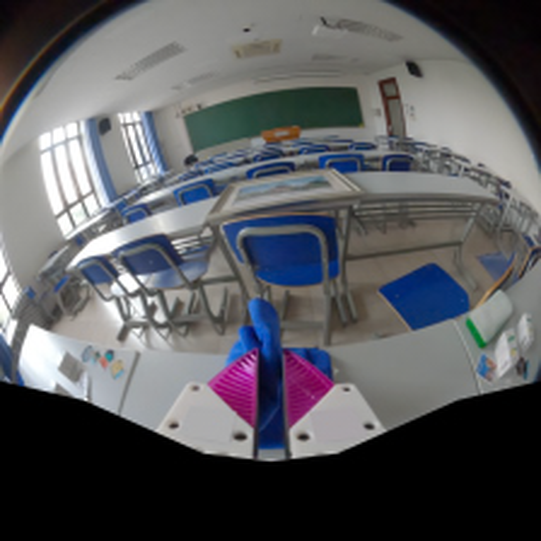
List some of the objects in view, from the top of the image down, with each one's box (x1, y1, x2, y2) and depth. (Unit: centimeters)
green chalkboard: [186, 87, 362, 152]; 491.3 cm
blue curtain: [140, 111, 169, 174]; 467.6 cm
blue chair: [251, 150, 285, 162]; 223.2 cm
blue chair: [319, 155, 365, 174]; 145.7 cm
blue chair: [382, 155, 413, 171]; 139.4 cm
blue chair: [246, 162, 295, 179]; 144.6 cm
framed picture: [210, 169, 362, 222]; 88.5 cm
blue chair: [174, 179, 217, 205]; 166.1 cm
blue chair: [222, 215, 345, 345]; 73.2 cm
blue chair: [114, 234, 227, 336]; 88.5 cm
blue chair: [77, 256, 152, 341]; 91.8 cm
blue chair: [379, 263, 469, 331]; 69.2 cm

